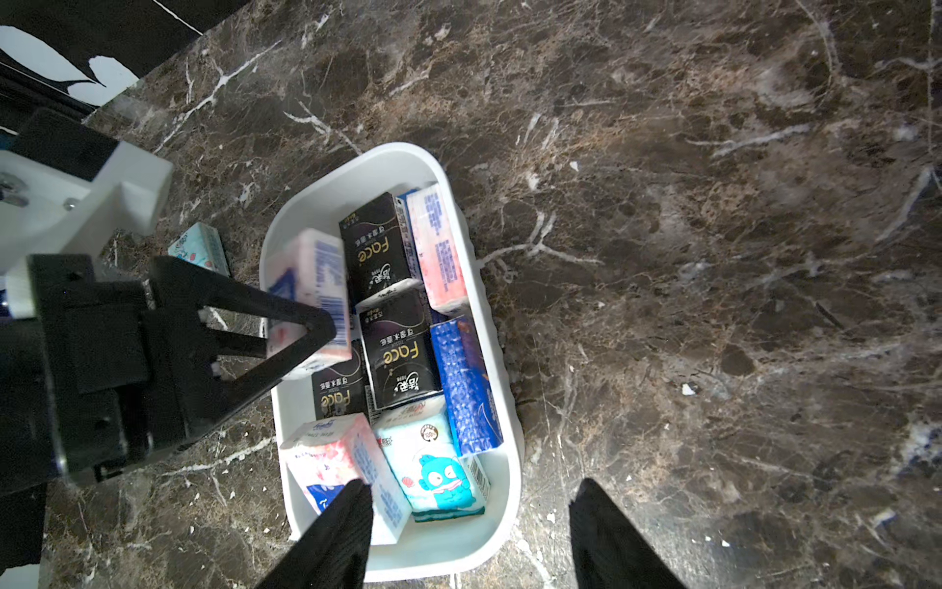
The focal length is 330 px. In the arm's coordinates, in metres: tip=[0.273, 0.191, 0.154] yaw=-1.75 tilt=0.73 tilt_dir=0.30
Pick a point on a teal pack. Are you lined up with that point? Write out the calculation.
Teal pack: pixel (443, 481)
Where the gripper would land, going straight down: (547, 417)
Offset right in the picture ≈ -0.059 m
Offset up in the picture ≈ -0.034 m
Picture right, in the arm's axes = (cos(yaw), sin(yaw)) = (cos(-1.75), sin(-1.75)) = (-0.178, -0.984)
Picture up, in the arm's axes = (-sin(yaw), cos(yaw)) = (0.984, -0.178)
Move = offset right × picture right + offset up × picture up = -0.059 × (-0.178, -0.984) + (-0.034) × (0.984, -0.178) = (-0.023, 0.064) m
New position = tip + move = (0.273, 0.191) + (-0.023, 0.064) = (0.250, 0.255) m
Length of the move = √((-0.023)² + 0.064²) = 0.068 m
Lined up (within 0.02 m)? 0.068 ≥ 0.02, so no
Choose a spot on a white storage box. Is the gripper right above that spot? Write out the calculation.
White storage box: pixel (439, 547)
Where the gripper would land, going straight down: (547, 417)
Offset right in the picture ≈ -0.055 m
Offset up in the picture ≈ -0.064 m
Picture right, in the arm's axes = (cos(yaw), sin(yaw)) = (cos(-1.75), sin(-1.75)) = (-0.178, -0.984)
Picture up, in the arm's axes = (-sin(yaw), cos(yaw)) = (0.984, -0.178)
Move = offset right × picture right + offset up × picture up = -0.055 × (-0.178, -0.984) + (-0.064) × (0.984, -0.178) = (-0.053, 0.066) m
New position = tip + move = (0.273, 0.191) + (-0.053, 0.066) = (0.220, 0.257) m
Length of the move = √((-0.053)² + 0.066²) = 0.085 m
Lined up (within 0.02 m)? 0.085 ≥ 0.02, so no
